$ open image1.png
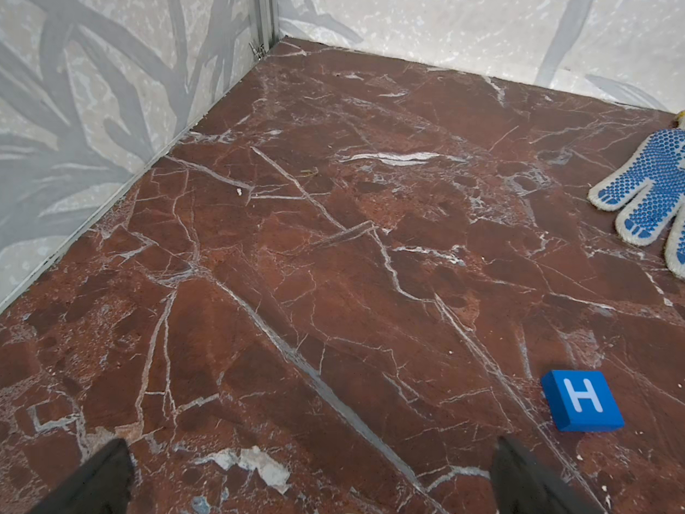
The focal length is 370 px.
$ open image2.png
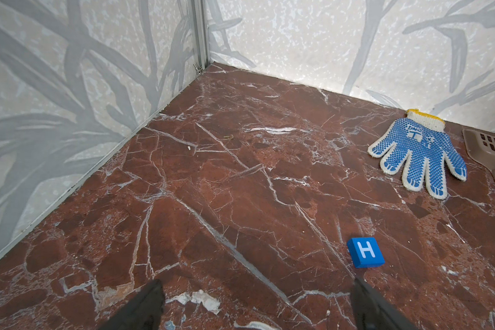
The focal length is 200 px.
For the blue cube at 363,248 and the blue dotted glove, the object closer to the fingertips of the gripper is the blue cube.
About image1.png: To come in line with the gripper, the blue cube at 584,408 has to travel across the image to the left.
